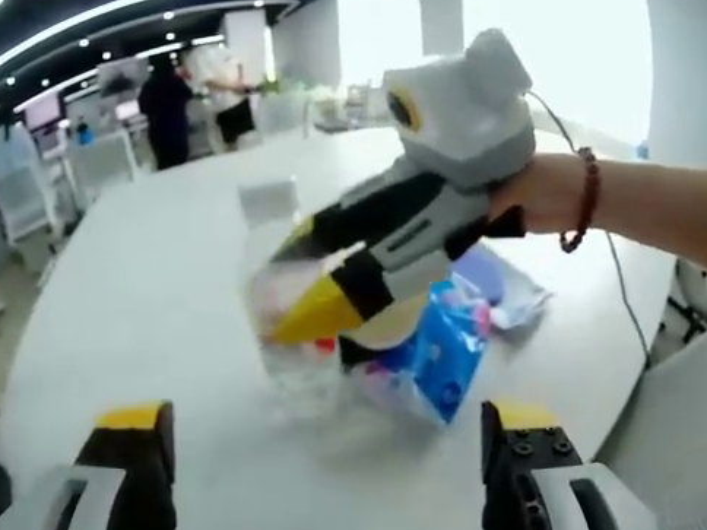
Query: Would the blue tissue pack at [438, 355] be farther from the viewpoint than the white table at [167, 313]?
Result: nope
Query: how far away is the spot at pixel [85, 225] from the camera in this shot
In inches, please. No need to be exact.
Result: 22
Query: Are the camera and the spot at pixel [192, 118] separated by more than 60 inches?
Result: yep
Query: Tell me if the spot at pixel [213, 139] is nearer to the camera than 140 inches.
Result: yep
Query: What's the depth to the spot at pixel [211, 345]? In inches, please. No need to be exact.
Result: 11
